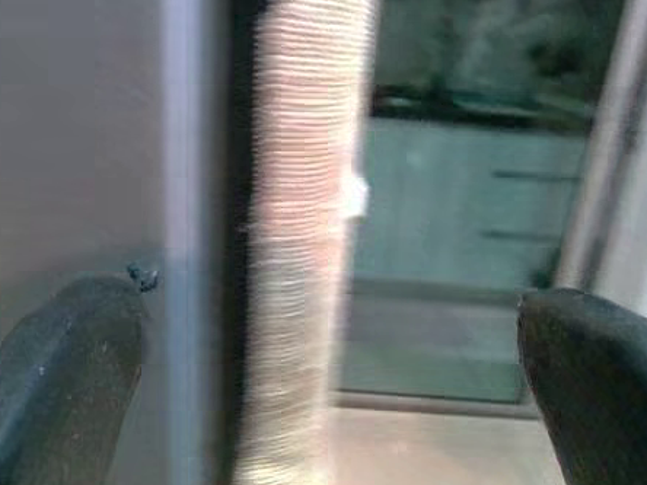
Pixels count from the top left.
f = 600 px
- Using depth, how far is the spot at (223, 364) from the spot at (238, 50)?
A: 14 cm B: 20 cm C: 9 cm
- C
- How far is it from the spot at (45, 469) over to the spot at (274, 463)?
A: 8 cm B: 14 cm C: 4 cm
- B
- Estimate depth: the spot at (188, 479).
A: 19 cm B: 40 cm C: 9 cm D: 4 cm
- A
- Please report the distance between the lens and the spot at (223, 364).
A: 37 cm B: 18 cm C: 9 cm
- B
